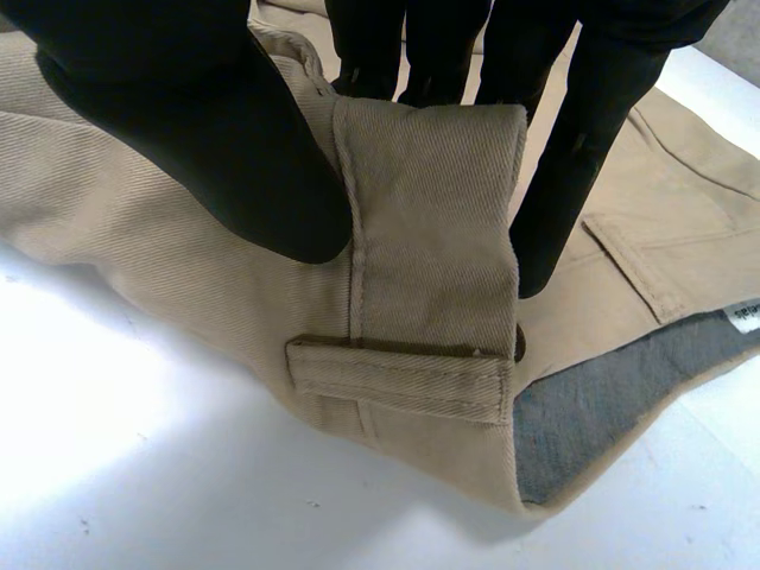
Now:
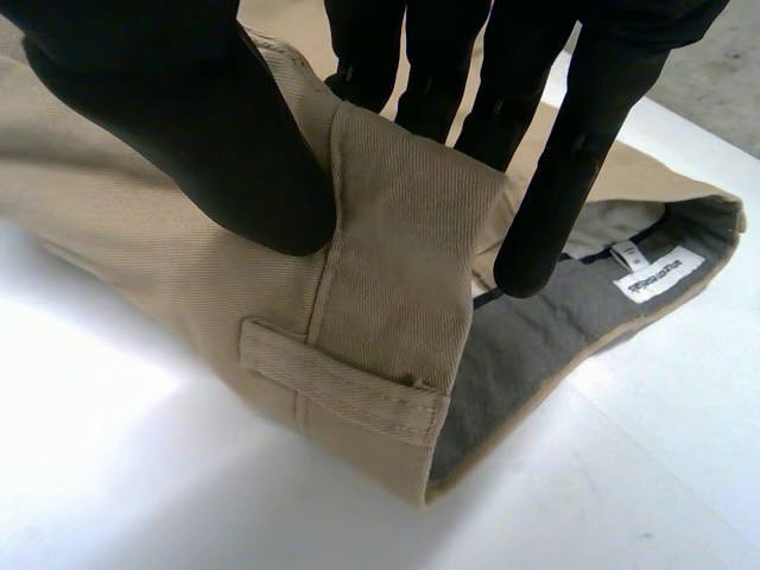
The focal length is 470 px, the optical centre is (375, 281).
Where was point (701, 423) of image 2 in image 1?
out of view
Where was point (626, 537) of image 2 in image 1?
[681, 506]
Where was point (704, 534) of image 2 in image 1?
out of view
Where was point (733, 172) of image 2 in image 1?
out of view
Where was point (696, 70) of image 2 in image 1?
out of view
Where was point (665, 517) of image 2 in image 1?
[721, 492]
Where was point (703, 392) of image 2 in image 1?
out of view
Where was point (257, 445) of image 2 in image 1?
hidden
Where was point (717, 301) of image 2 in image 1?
out of view
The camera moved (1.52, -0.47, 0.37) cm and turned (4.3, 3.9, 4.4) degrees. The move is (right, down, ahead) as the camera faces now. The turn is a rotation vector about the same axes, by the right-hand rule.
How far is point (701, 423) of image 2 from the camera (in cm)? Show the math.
Match in image 1: out of view, so can't triangulate
Estimated depth ≈ 19.7 cm
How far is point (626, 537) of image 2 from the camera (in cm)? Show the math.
Match in image 1: (681, 506)
Lens distortion: small
With the camera's turn undone = (681, 506) rotated by (-4.3, -3.9, -4.4) degrees = (665, 517)
Parallax in x = 665 − 626 = 39 px
Pixels from centre = 665 − 375 = 290 px
Depth = (focal length × move right − pixels from centre × move ahead) / parallax = (470 × 1.52 − 290 × 0.37) / 39 = (714.4 − 107.3) / 39 = 607.1 / 39 = 15.6 cm
